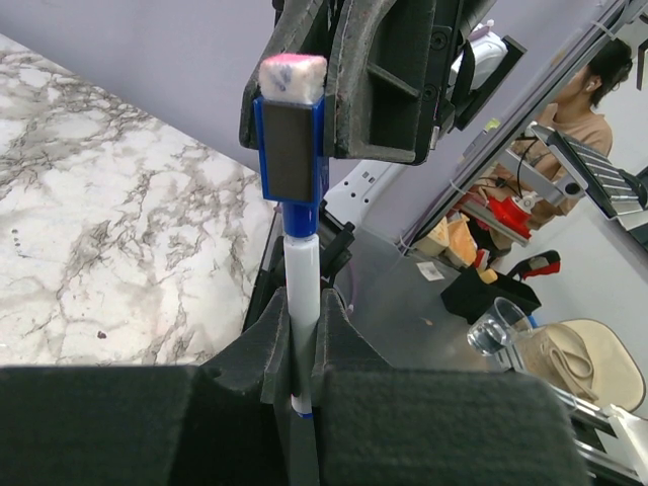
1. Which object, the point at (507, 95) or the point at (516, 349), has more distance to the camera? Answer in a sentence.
The point at (516, 349), it's more distant.
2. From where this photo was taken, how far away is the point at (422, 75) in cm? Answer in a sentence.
Its depth is about 13.9 centimetres.
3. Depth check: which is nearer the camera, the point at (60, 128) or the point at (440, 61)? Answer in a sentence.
That would be the point at (440, 61).
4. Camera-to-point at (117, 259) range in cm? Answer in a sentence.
I'd say 47.5 centimetres.
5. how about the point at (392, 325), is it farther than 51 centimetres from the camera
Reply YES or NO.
YES
